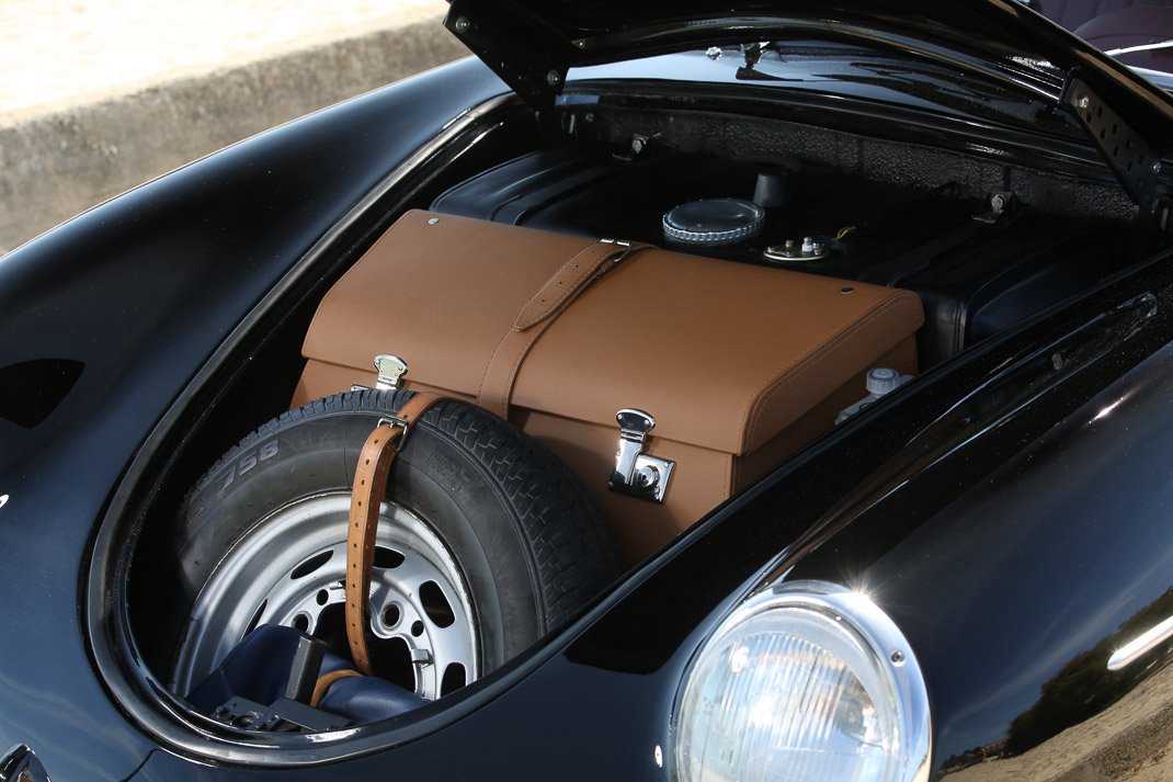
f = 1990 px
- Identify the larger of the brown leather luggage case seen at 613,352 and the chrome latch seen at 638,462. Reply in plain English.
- Of the brown leather luggage case seen at 613,352 and the chrome latch seen at 638,462, the object with the longer maximum extent is the brown leather luggage case.
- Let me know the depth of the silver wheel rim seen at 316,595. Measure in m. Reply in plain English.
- In camera coordinates, the silver wheel rim seen at 316,595 has a depth of 2.53 metres.
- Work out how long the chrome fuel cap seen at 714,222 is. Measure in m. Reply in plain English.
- The longest measurement of the chrome fuel cap seen at 714,222 is around 0.15 metres.
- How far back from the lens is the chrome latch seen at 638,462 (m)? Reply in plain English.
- The chrome latch seen at 638,462 is at a depth of 2.47 metres.
